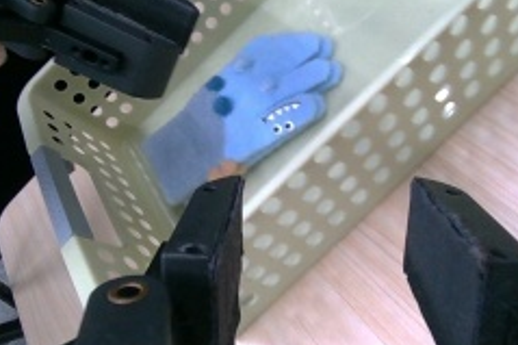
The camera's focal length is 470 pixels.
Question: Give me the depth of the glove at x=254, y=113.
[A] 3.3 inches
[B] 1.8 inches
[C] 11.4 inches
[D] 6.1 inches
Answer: C

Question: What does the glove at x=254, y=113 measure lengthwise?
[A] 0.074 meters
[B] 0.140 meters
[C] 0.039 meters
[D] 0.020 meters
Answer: B

